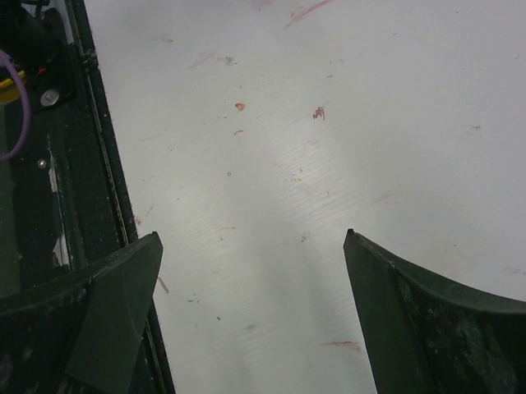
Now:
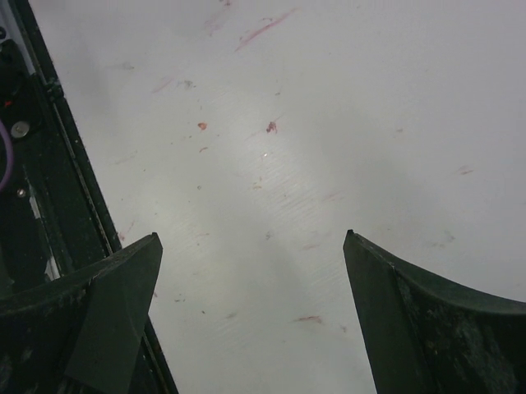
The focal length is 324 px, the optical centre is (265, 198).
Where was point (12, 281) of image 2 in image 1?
[20, 257]
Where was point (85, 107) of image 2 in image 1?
[117, 79]
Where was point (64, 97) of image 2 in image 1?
[98, 68]
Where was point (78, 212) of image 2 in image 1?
[96, 189]
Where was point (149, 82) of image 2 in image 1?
[188, 56]
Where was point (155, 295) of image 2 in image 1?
[166, 291]
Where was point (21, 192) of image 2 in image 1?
[42, 163]
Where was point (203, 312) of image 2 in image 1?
[218, 318]
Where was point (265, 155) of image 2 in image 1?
[308, 144]
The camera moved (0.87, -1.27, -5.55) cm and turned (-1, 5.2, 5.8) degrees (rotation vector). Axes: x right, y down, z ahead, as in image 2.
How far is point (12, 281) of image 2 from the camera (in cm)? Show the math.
Match in image 1: (20, 257)
Lens distortion: small
Without the rotation = (20, 257) rotated by (1, -5.2, -5.8) degrees = (-21, 283)
Parallax in x = -21 - 12 = -33 px
Pixels from centre = -21 - 265 = -286 px
Depth = (focal length · move right - pixels from centre · move ahead) / parallax = (324 · 0.87 - (-286) · (-5.55)) / (-33) = (281.88 - 1587.3) / (-33) = -1305.42 / (-33) = 39.6 cm
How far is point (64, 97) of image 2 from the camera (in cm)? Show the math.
Match in image 1: (98, 68)
Lens distortion: small
Without the rotation = (98, 68) rotated by (1, -5.2, -5.8) degrees = (44, 74)
Parallax in y = 74 - 97 = -23 px
Pixels from centre = 74 - 198 = -124 px
Depth = (focal length · move down - pixels from centre · move ahead) / parallax = (324 · (-1.27) - (-124) · (-5.55)) / (-23) = (-411.48 - 688.2) / (-23) = -1099.68 / (-23) = 47.8 cm
